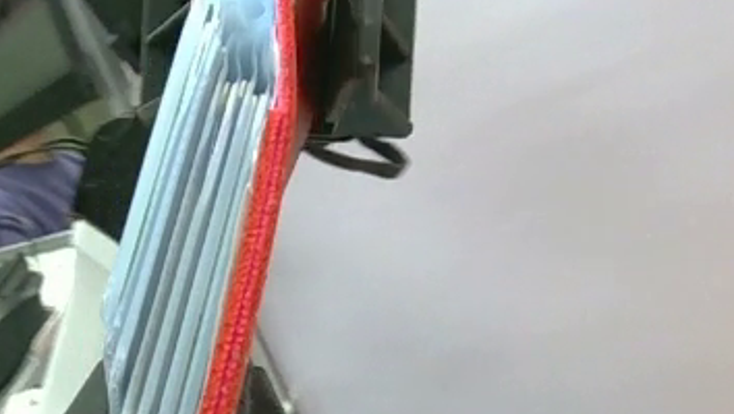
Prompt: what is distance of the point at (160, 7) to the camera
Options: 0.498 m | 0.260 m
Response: 0.260 m

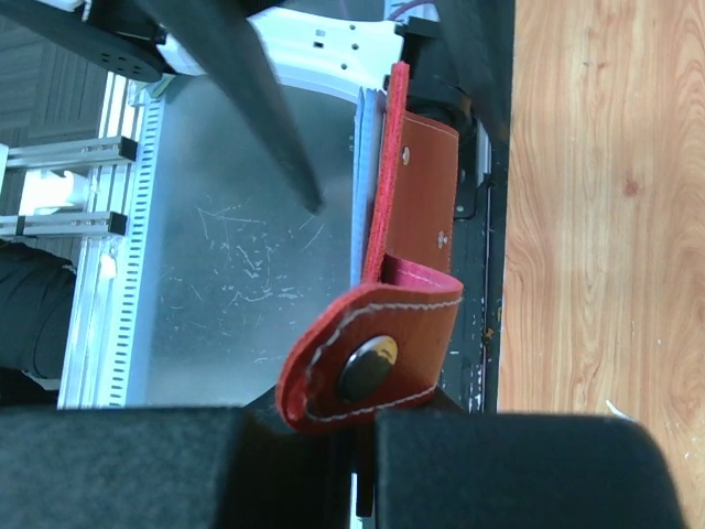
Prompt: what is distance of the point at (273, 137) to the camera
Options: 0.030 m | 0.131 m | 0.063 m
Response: 0.131 m

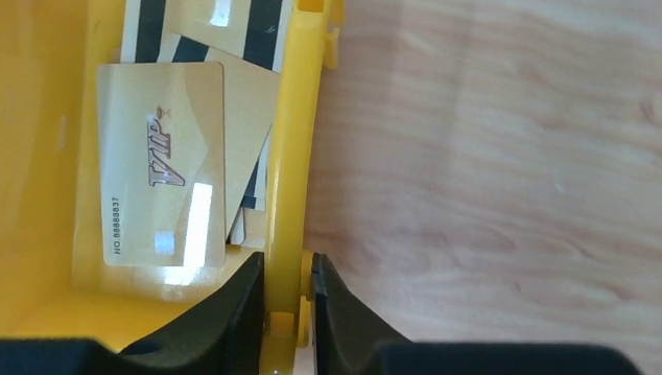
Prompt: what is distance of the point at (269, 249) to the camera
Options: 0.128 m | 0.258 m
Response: 0.128 m

